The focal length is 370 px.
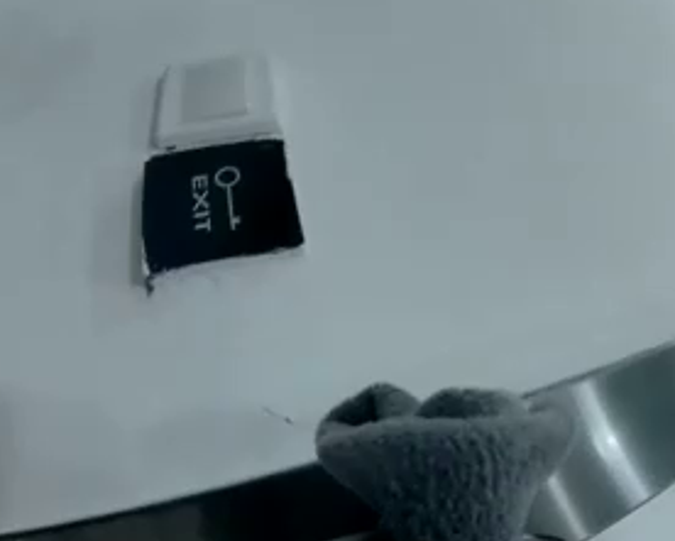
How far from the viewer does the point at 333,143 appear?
0.24 meters

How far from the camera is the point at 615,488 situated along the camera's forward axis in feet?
0.37

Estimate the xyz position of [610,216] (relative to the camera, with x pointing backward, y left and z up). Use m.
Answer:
(-0.227, -0.198, 0.049)

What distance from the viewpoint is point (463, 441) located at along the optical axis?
0.230 feet

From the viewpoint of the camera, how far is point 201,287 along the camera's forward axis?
191mm

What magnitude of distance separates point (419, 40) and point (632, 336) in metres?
0.31

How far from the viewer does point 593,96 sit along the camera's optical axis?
0.998ft

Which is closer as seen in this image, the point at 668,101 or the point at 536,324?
the point at 536,324

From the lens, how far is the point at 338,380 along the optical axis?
16.7 cm

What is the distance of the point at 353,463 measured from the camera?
81mm

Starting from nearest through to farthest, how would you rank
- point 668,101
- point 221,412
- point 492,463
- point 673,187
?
1. point 492,463
2. point 221,412
3. point 673,187
4. point 668,101

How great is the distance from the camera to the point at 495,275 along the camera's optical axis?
198mm

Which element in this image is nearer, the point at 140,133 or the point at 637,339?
the point at 637,339

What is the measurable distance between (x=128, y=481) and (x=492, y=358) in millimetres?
183

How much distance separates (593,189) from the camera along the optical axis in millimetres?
239

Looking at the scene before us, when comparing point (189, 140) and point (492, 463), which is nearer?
point (492, 463)

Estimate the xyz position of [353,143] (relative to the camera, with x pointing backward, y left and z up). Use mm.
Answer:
(-242, -8, 82)

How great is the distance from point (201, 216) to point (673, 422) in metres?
0.28

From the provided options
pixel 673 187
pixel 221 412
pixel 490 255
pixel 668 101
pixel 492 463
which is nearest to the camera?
pixel 492 463

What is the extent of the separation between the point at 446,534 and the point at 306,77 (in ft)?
0.97

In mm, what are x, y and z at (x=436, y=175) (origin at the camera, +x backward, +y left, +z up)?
(-233, -61, 63)

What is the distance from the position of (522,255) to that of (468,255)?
0.119 ft

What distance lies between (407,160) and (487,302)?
0.11m
